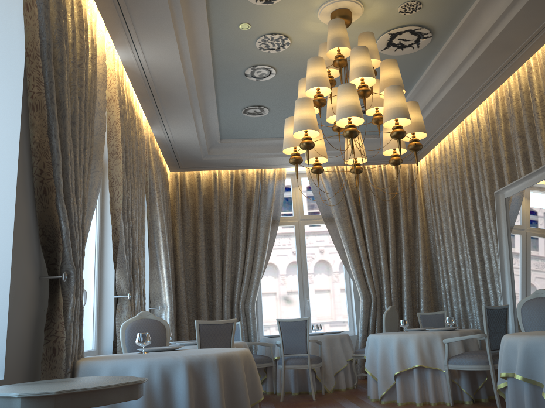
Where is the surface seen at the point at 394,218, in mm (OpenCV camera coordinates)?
(2446, 281, 10416)

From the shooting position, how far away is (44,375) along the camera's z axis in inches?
140

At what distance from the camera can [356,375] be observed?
26.7 feet

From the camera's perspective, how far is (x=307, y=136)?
16.2 ft

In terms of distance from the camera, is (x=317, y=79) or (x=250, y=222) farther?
(x=250, y=222)

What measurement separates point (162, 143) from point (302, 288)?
12.9 ft

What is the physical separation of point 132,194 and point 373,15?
3537 mm

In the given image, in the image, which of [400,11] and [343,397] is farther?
[343,397]

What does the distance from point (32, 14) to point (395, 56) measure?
179 inches

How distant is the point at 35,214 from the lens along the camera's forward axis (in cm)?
380

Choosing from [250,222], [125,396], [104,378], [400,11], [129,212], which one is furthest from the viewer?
[250,222]

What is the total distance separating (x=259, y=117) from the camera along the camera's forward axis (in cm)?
845

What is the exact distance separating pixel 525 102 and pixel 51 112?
18.9 feet

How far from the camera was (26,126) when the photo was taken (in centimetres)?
369

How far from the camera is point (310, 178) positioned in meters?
10.4

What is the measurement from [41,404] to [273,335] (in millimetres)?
6219

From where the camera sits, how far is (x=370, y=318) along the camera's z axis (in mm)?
9614

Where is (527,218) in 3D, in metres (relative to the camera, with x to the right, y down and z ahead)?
(3.12, 0.18, 6.39)

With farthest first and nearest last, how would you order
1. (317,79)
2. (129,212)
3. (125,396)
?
(129,212)
(317,79)
(125,396)

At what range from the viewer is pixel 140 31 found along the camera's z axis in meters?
5.41

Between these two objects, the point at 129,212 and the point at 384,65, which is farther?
the point at 129,212

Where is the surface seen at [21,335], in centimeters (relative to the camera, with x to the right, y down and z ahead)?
(-168, 88, 349)

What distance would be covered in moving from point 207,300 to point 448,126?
521 cm
